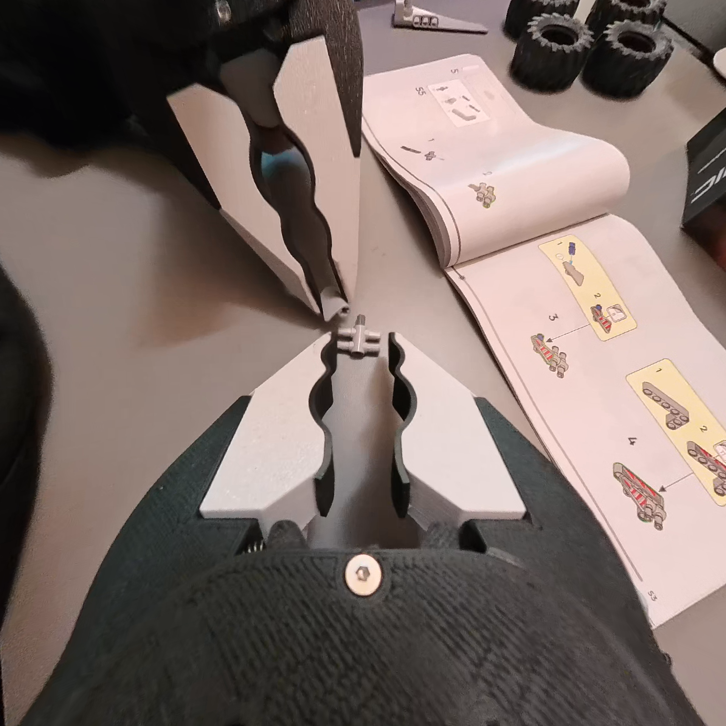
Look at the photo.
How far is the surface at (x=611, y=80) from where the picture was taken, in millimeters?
243 millimeters

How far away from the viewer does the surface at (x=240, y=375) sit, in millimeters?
164 millimeters

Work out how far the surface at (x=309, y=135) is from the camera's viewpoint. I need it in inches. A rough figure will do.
5 inches

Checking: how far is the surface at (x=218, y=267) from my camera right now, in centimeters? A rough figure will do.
19 centimeters

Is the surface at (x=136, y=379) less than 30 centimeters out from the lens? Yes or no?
yes

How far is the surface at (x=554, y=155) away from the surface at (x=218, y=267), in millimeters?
219 millimeters

